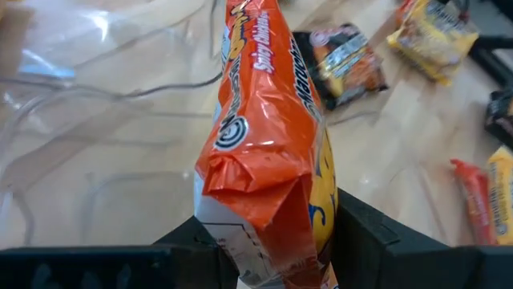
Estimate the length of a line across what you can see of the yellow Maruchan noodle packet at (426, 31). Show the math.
Actual size ~ 13.0 cm
Endpoints: (406, 16), (462, 58)
Size in pixels = sqrt((462 - 406)**2 + (58 - 16)**2) = 70 px
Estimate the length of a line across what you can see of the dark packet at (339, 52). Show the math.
Actual size ~ 9.8 cm
Endpoints: (330, 28), (356, 98)
Size in pixels = sqrt((356 - 330)**2 + (98 - 28)**2) = 75 px
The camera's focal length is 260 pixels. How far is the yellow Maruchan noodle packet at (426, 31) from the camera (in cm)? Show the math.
Depth = focal length * actual size / size in pixels = 260 * 13.0 / 70 = 48.3 cm
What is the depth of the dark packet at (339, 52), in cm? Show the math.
Depth = focal length * actual size / size in pixels = 260 * 9.8 / 75 = 34.0 cm
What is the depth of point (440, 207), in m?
0.35
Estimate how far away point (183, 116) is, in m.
0.26
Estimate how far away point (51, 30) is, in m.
0.24
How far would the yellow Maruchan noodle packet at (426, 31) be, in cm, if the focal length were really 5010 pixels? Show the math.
Depth = focal length * actual size / size in pixels = 5010 * 13.0 / 70 = 930.4 cm
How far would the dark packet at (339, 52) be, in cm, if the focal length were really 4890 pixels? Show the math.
Depth = focal length * actual size / size in pixels = 4890 * 9.8 / 75 = 639.0 cm
